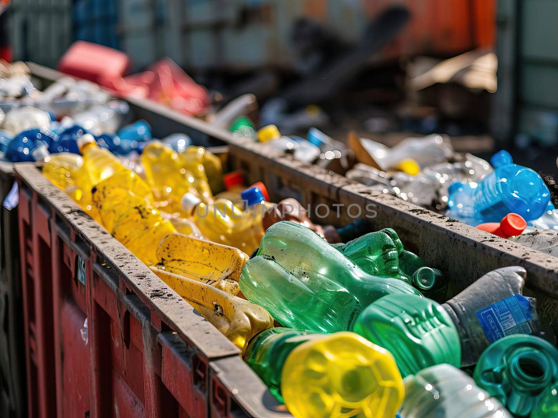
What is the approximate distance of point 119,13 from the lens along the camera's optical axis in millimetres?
16850

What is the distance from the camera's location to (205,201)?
3.23 meters

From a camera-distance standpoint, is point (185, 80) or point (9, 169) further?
point (185, 80)

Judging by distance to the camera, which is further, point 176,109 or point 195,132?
point 176,109

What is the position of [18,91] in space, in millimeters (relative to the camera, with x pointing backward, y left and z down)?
(-7260, 2815, -1268)

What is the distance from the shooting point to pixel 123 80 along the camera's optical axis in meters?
10.8

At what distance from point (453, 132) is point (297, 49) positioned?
362 cm

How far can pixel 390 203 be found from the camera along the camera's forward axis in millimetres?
2627

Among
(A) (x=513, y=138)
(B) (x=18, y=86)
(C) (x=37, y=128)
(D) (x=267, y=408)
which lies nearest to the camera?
(D) (x=267, y=408)

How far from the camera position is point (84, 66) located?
34.2 ft

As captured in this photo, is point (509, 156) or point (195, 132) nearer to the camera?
point (509, 156)

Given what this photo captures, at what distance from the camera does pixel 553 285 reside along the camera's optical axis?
1.81 meters

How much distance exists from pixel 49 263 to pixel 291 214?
1.12 m

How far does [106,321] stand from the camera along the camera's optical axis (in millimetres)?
2259

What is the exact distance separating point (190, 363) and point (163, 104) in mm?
8746

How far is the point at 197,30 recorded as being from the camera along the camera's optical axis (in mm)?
14634

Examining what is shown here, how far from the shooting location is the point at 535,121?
30.2 ft

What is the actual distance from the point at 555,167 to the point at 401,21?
17.5ft

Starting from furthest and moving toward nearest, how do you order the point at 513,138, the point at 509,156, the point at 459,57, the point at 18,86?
1. the point at 459,57
2. the point at 513,138
3. the point at 18,86
4. the point at 509,156

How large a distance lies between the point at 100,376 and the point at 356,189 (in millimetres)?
1292

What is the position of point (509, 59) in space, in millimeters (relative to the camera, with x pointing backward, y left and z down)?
(-9510, -3282, -2130)

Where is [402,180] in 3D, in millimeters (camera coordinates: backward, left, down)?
(-3545, -656, -152)

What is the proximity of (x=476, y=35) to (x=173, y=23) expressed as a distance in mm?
6533
